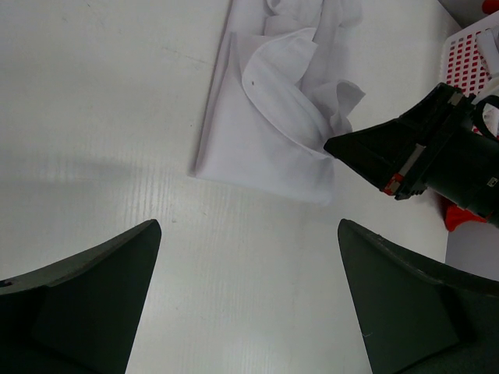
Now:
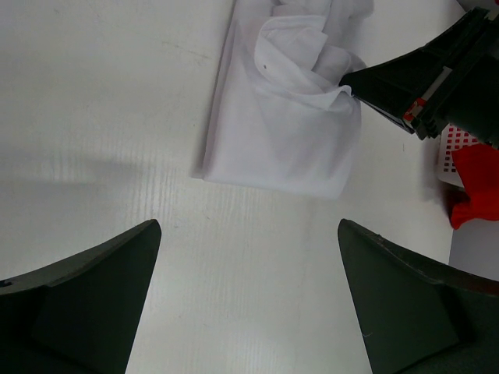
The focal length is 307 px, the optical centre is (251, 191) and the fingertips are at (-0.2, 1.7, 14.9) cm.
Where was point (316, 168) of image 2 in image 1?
[307, 174]
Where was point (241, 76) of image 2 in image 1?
[234, 85]
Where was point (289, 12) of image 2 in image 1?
[281, 24]
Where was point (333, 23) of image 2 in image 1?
[323, 31]
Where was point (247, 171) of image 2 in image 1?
[241, 171]
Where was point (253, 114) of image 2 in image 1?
[246, 118]
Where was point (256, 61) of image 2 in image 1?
[243, 79]
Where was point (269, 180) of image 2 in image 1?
[262, 180]
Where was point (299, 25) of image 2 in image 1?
[290, 36]
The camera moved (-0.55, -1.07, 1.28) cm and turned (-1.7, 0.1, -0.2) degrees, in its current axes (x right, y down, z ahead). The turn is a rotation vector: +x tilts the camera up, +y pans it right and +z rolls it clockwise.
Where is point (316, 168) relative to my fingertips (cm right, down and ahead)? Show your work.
Same point in image 1: (307, 174)
Lens distortion: small
Without the rotation = (307, 174) rotated by (1.7, -0.1, 0.2) degrees = (307, 165)
Disparity in x = 307 - 316 = -9 px, too small to triangulate
Depth by eye ~ 32.5 cm
Right of the camera = (x - centre x) * depth / focal length = (316 - 251) * 32.5 / 307 = 6.9 cm
Down from the camera = (y - centre y) * depth / focal length = (168 - 191) * 32.5 / 307 = -2.4 cm
From the fingertips = (right, down, depth) - fingertips = (6.9, -2.4, 32.5) - (-0.2, 1.7, 14.9) = (7.1, -4.1, 17.6) cm
Between the fingers? no
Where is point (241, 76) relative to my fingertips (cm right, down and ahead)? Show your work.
Same point in image 1: (234, 85)
Lens distortion: small
Without the rotation = (234, 85) rotated by (1.7, -0.1, 0.2) degrees = (234, 75)
Disparity in x = 234 - 241 = -7 px, too small to triangulate
Depth by eye ~ 25.6 cm
Right of the camera = (x - centre x) * depth / focal length = (241 - 251) * 25.6 / 307 = -0.8 cm
Down from the camera = (y - centre y) * depth / focal length = (76 - 191) * 25.6 / 307 = -9.6 cm
From the fingertips = (right, down, depth) - fingertips = (-0.8, -9.6, 25.6) - (-0.2, 1.7, 14.9) = (-0.6, -11.3, 10.7) cm
Between the fingers? no
